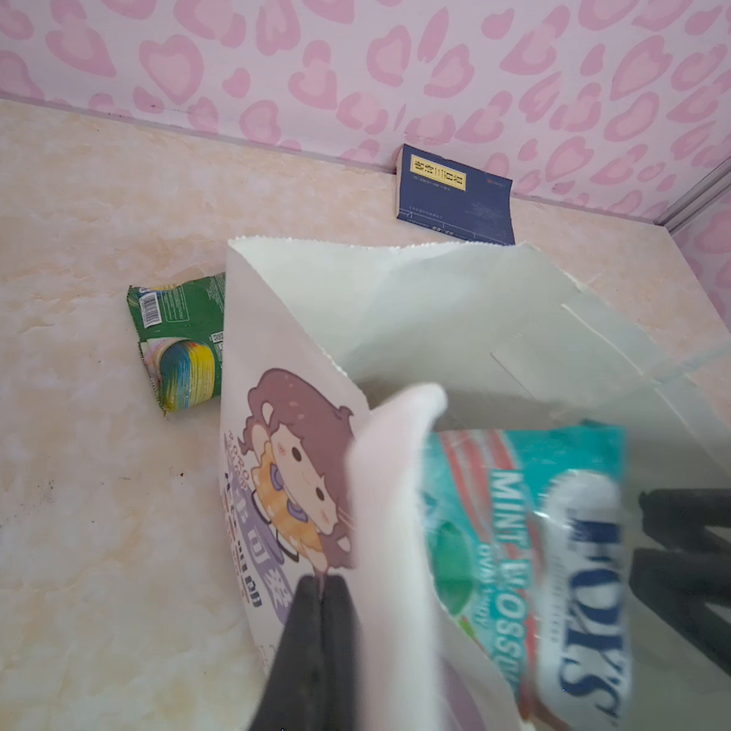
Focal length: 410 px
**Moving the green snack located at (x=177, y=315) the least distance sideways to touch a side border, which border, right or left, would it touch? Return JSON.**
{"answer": "left"}

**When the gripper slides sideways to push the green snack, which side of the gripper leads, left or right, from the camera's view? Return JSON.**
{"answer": "left"}

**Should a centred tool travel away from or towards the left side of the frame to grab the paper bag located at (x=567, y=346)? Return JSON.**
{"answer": "away from"}

